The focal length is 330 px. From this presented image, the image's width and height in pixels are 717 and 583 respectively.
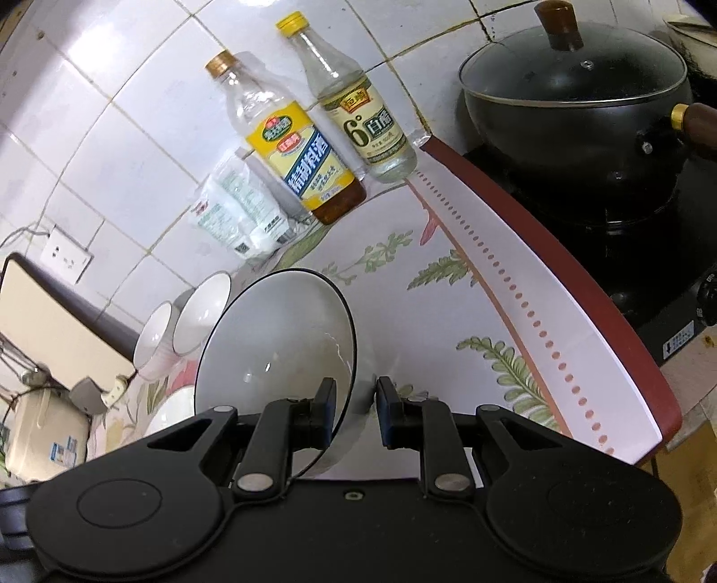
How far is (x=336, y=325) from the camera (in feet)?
0.575

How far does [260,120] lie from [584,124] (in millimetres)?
321

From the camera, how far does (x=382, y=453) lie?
22.7 cm

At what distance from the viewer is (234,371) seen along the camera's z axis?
187 millimetres

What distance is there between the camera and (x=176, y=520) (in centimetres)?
4.2

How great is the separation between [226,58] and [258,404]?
0.353 meters

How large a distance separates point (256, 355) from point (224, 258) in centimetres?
36.4

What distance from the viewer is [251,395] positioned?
187 millimetres

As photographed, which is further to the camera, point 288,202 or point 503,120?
point 288,202

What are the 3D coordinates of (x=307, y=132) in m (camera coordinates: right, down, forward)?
(-0.052, -0.204, 0.340)

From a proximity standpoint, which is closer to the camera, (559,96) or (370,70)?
(559,96)

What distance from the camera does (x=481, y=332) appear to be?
23.6 centimetres

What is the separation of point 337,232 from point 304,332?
0.806ft

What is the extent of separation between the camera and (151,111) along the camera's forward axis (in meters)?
0.315

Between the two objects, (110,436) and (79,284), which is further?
(110,436)

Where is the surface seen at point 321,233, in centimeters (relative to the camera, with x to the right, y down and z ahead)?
(-4.1, -10.0, 42.3)

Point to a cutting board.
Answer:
(53, 314)

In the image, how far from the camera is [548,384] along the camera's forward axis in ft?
0.614
